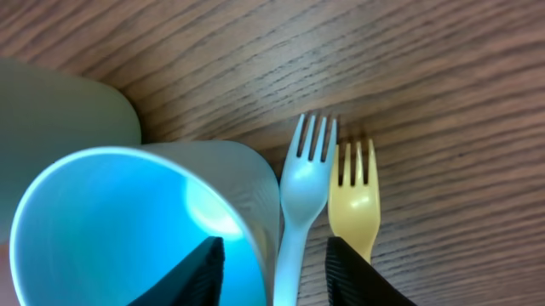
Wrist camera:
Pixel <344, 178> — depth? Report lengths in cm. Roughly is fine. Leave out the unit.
14
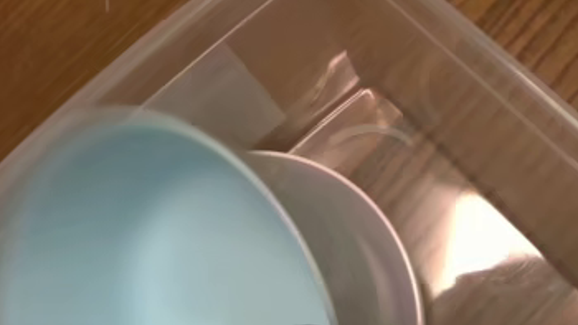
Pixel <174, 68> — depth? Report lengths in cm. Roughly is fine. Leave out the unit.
18
